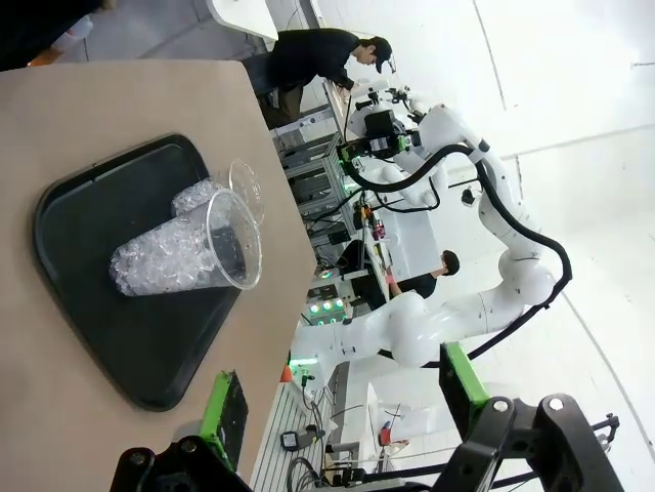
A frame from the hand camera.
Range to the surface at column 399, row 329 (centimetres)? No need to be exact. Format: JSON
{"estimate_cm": 88}
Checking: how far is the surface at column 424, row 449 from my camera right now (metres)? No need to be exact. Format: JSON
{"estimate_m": 2.21}
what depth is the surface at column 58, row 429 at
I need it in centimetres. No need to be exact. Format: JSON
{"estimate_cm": 23}
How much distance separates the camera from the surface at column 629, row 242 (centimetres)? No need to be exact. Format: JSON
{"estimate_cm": 323}
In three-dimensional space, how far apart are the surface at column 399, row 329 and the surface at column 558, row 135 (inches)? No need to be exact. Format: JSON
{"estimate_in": 148}
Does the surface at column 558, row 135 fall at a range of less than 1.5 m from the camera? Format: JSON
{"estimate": false}
